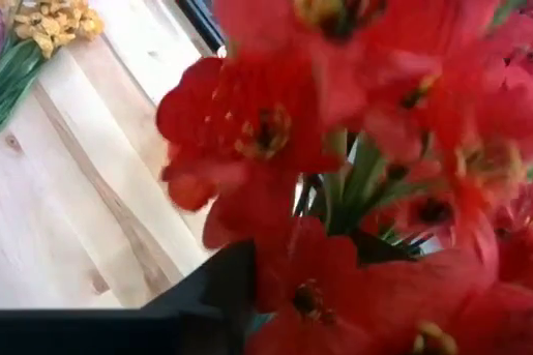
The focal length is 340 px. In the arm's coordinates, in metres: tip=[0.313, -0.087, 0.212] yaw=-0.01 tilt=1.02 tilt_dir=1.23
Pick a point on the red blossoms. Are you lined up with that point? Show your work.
Red blossoms: pixel (394, 135)
Spot straight below the gripper: (308, 240)
Gap right in the image ≈ -0.005 m (measured parallel to the ground, though from here the point appears right of the landing spot)
Gap up in the image ≈ 0.008 m
Image right, in the arm's axes = (cos(yaw), sin(yaw)) = (cos(-0.01), sin(-0.01)) = (1.000, -0.010)
Image up, in the arm's axes = (-sin(yaw), cos(yaw)) = (0.010, 1.000)
Move = gap right · image right + gap up · image up = -0.005 · (1.000, -0.010) + 0.008 · (0.010, 1.000) = (-0.005, 0.008) m
New position = tip + move = (0.313, -0.087) + (-0.005, 0.008) = (0.308, -0.079) m
Length of the move = √((-0.005)² + 0.008²) = 0.009 m
Lined up (within 0.02 m)? 0.009 < 0.02, so yes
